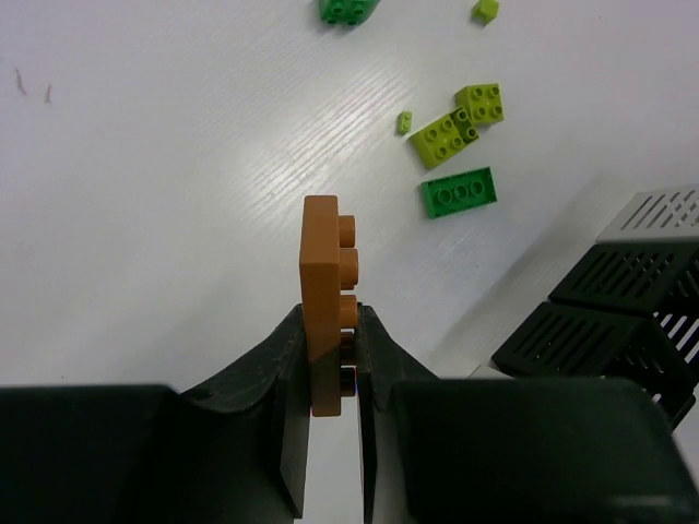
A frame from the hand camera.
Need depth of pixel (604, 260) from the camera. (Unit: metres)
approximately 0.383 m
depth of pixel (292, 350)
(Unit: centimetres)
approximately 10.1 cm
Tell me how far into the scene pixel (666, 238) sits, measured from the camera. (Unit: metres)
approximately 0.348 m
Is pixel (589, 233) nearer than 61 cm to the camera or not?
yes
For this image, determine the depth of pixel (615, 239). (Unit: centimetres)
approximately 39.5 cm
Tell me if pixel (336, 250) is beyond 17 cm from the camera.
no
